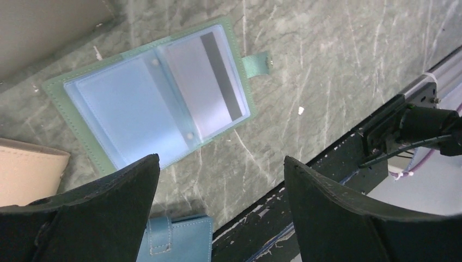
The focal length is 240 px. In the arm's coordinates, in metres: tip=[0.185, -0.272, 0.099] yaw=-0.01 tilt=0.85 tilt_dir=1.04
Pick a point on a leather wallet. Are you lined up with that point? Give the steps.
Leather wallet: pixel (177, 238)
Where the gripper would land, going straight down: (182, 138)
Gap right in the picture: about -0.011 m
Gap up in the picture: about -0.094 m
Picture right, in the arm's axes = (cos(yaw), sin(yaw)) = (cos(-0.01), sin(-0.01)) = (1.000, -0.010)
Picture up, in the arm's axes = (-sin(yaw), cos(yaw)) = (0.010, 1.000)
Move = gap right * picture right + gap up * picture up = -0.011 * (1.000, -0.010) + (-0.094) * (0.010, 1.000) = (-0.012, -0.094) m
New position = tip + move = (0.185, -0.272) + (-0.012, -0.094) = (0.173, -0.366) m
Distance to move = sqrt((-0.012)^2 + (-0.094)^2) = 0.095 m
Lined up (within 0.02 m)? 0.095 >= 0.02, so no
